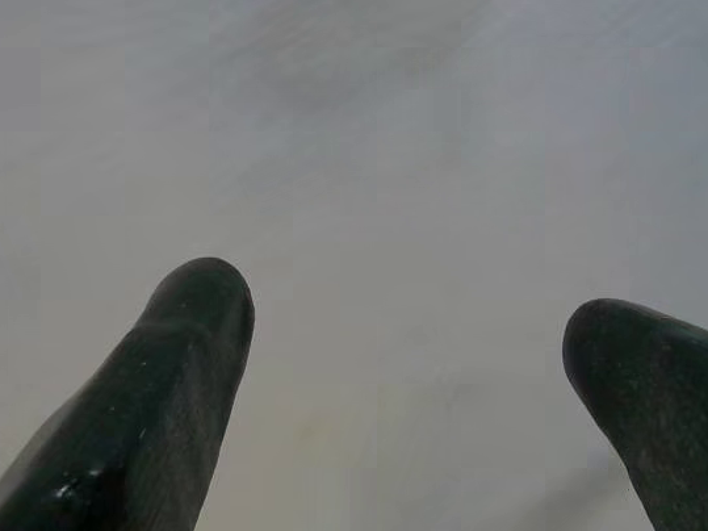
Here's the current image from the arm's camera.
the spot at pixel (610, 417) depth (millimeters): 87
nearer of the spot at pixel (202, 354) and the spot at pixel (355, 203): spot at pixel (202, 354)
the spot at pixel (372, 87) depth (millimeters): 187
